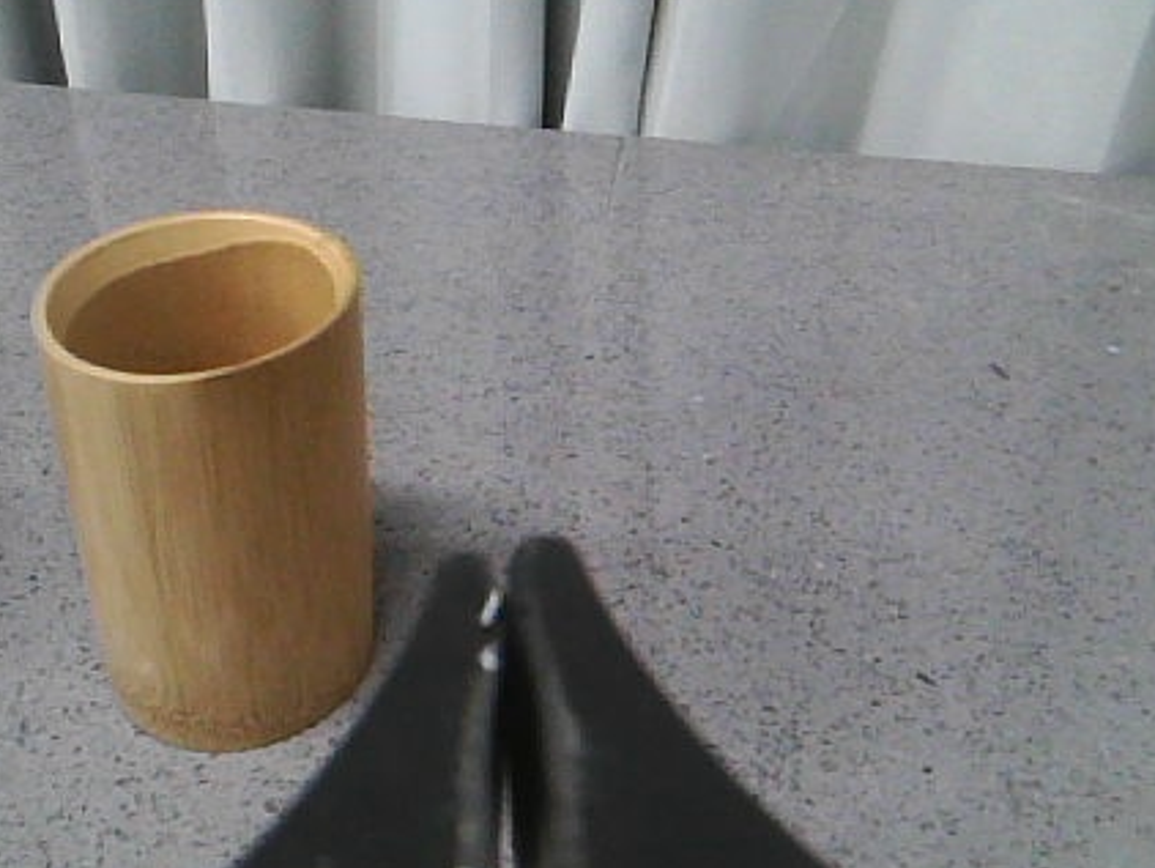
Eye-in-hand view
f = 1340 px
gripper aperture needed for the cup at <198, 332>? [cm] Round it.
~7 centimetres
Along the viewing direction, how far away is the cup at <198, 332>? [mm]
~387 millimetres
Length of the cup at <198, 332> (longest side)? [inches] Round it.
~6 inches
